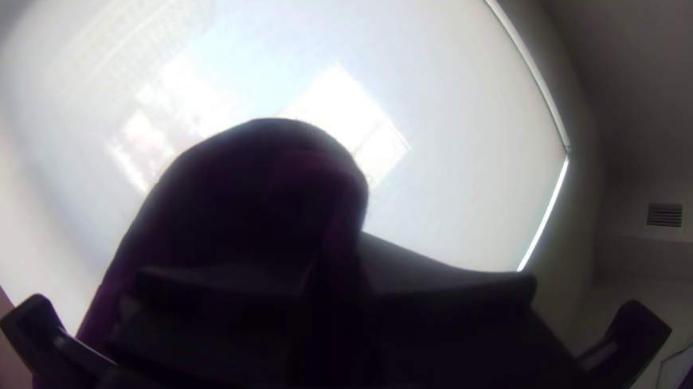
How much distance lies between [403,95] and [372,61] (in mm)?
87

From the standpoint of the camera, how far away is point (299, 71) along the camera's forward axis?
16.09 inches

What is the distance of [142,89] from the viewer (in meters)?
0.312

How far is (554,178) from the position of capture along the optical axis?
2.309 ft

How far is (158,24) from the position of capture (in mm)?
306

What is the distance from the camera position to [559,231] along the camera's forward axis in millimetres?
638

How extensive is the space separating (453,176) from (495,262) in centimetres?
28.1

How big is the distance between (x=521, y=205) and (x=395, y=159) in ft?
1.417

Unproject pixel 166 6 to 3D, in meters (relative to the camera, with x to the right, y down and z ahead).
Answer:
(-0.310, -0.310, 0.306)

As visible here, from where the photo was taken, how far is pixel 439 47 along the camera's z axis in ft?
1.656

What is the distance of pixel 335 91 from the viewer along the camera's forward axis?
0.433 meters

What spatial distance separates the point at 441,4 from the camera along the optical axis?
1.647ft

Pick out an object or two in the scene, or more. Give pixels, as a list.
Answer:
- dark shirt [247,187]

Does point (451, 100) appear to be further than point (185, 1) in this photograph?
Yes

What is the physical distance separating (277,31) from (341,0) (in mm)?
146

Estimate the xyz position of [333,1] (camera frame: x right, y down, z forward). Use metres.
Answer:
(-0.022, -0.356, 0.416)

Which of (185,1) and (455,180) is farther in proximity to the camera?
(455,180)

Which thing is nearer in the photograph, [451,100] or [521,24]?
[451,100]
